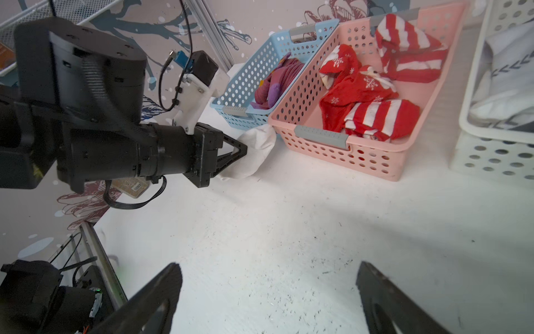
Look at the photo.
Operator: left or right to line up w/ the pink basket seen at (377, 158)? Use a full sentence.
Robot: To center on the pink basket seen at (377, 158), the arm must translate right.
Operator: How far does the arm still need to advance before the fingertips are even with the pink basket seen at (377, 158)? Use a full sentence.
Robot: Moving straight along its axis, the tool tip reaches the level of the pink basket seen at (377, 158) after 15.5 cm.
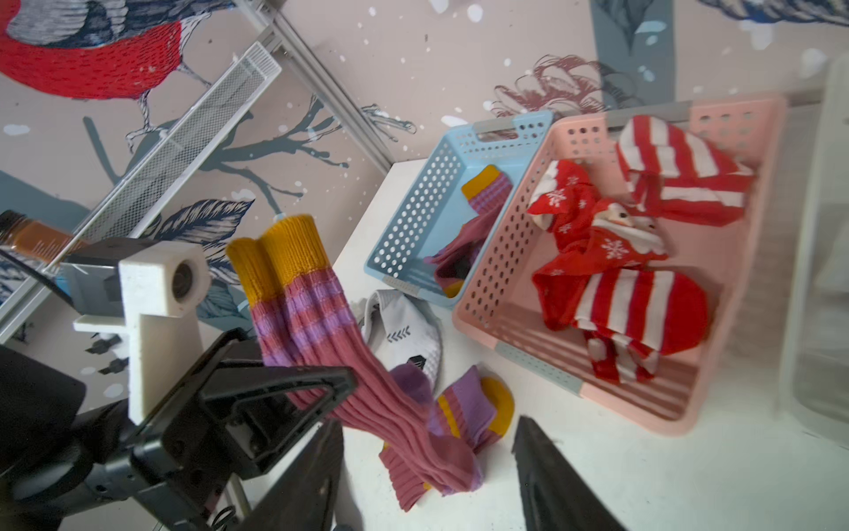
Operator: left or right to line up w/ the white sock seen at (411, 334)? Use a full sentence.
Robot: To center on the white sock seen at (411, 334), the arm must translate left.
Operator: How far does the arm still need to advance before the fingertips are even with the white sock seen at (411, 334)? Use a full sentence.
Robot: Moving straight along its axis, the tool tip reaches the level of the white sock seen at (411, 334) after 29.1 cm.
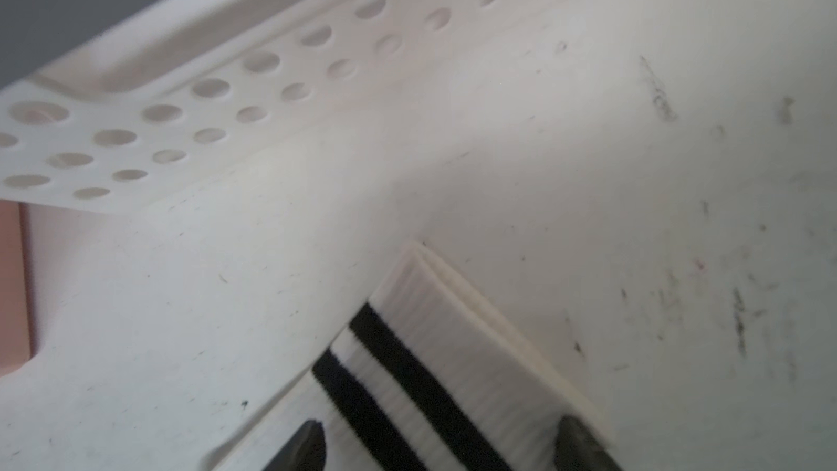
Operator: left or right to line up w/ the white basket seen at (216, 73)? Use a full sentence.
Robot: To center on the white basket, the arm must translate left.
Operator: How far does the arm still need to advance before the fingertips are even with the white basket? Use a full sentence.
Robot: Moving straight along its axis, the tool tip reaches the level of the white basket after 2.7 cm.
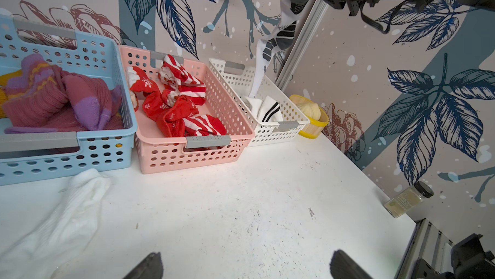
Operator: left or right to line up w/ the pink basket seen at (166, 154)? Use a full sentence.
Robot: To center on the pink basket seen at (166, 154), the arm must translate left.
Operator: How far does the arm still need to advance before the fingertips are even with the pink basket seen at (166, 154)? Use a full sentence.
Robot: Moving straight along its axis, the tool tip reaches the level of the pink basket seen at (166, 154) after 20.0 cm.
